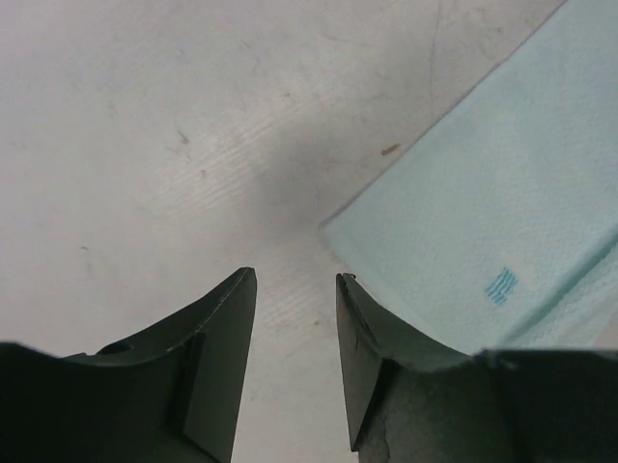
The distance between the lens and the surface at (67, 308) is 251 mm.
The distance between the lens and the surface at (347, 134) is 229 mm.
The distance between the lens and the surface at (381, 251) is 248 mm.
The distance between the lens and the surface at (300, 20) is 212 mm.
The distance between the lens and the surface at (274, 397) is 273 mm.
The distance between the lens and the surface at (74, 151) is 225 mm.
